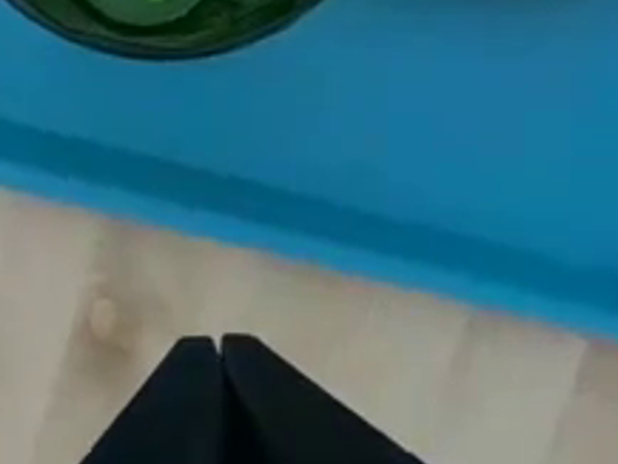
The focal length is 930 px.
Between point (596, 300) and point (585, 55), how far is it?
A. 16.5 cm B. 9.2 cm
B
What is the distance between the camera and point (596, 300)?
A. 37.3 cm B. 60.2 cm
A
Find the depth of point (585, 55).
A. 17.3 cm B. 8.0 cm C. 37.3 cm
C
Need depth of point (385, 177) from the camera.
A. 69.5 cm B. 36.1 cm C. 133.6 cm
B
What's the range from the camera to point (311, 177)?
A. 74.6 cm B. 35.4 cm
B
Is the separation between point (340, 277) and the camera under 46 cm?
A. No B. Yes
B
